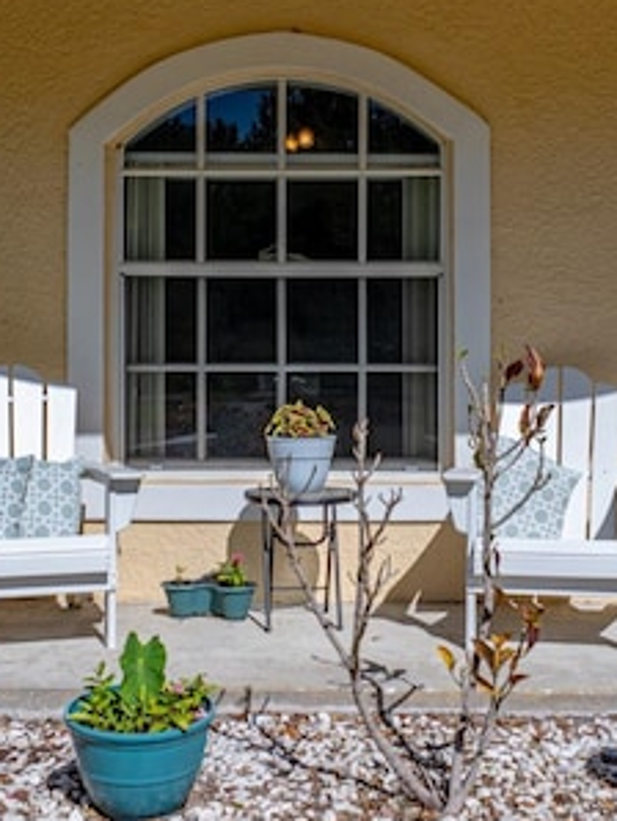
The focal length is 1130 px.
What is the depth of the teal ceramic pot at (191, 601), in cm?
483.6
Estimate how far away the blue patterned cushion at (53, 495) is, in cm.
473.0
